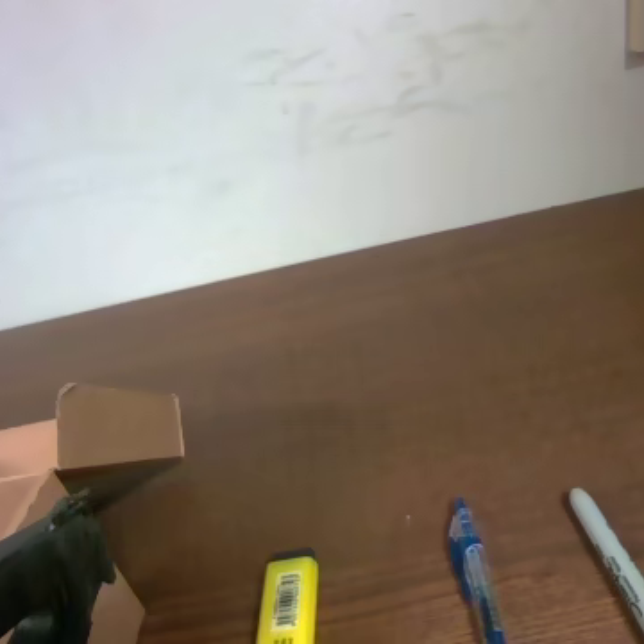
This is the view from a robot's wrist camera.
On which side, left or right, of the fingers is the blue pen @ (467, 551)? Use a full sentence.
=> With the gripper as reference, the blue pen @ (467, 551) sits to the right.
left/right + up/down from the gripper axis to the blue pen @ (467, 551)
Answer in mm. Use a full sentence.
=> In the gripper's own frame, pointing the fingers straight at the blue pen @ (467, 551) calls for a shift of 37mm right and 144mm down.
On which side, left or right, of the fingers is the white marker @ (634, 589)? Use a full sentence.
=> With the gripper as reference, the white marker @ (634, 589) sits to the right.
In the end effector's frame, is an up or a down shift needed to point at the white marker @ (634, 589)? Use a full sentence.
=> In the tool frame, the vertical direction toward the white marker @ (634, 589) is down.
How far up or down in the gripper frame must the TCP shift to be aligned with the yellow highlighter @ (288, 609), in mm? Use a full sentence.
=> In the end effector's frame, the vertical correction needed to align with the yellow highlighter @ (288, 609) is 154mm down.
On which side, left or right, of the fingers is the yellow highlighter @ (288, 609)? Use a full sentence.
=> With the gripper as reference, the yellow highlighter @ (288, 609) sits to the left.
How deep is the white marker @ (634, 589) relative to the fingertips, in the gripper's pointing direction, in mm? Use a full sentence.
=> The remaining forward travel before the fingers are even with the white marker @ (634, 589) is 104mm.
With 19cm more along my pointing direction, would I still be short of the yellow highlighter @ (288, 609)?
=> no
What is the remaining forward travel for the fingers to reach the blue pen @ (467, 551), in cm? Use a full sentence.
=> Ignoring sideways offset, the blue pen @ (467, 551) is ahead of the fingertips along the gripper's axis by 13.4cm.
